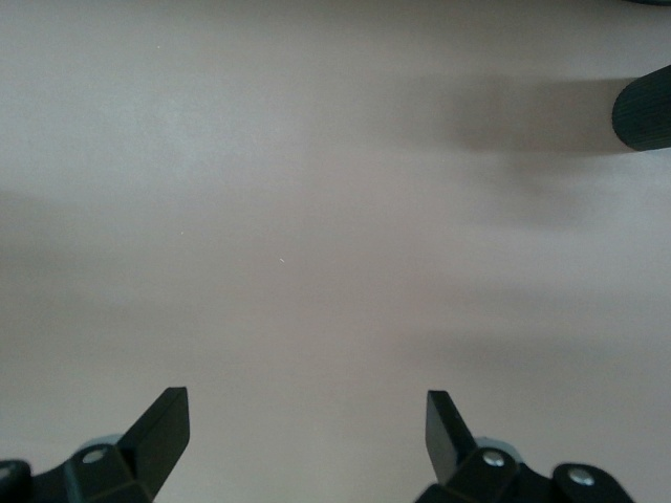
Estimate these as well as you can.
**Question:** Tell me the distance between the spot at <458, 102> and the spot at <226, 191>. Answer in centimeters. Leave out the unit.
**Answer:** 33.9

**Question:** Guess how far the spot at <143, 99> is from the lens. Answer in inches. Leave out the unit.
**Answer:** 22.0

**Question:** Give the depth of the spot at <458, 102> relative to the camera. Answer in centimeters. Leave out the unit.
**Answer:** 53.8

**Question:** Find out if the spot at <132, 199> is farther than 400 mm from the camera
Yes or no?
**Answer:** yes

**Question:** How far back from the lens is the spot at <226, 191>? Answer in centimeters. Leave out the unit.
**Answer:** 57.1

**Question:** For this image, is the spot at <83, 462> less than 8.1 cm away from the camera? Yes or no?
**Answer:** no

